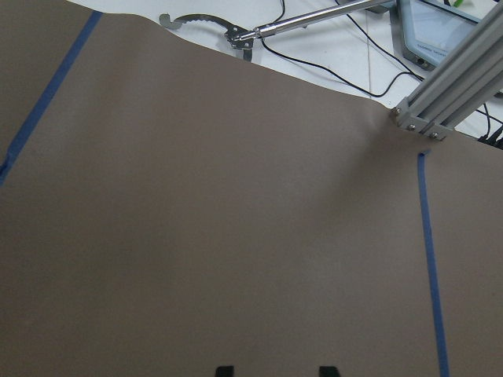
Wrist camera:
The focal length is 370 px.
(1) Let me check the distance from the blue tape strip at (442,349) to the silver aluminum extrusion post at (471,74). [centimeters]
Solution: 26.8 centimeters
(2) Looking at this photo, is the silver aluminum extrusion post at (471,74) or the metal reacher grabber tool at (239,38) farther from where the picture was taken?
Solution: the metal reacher grabber tool
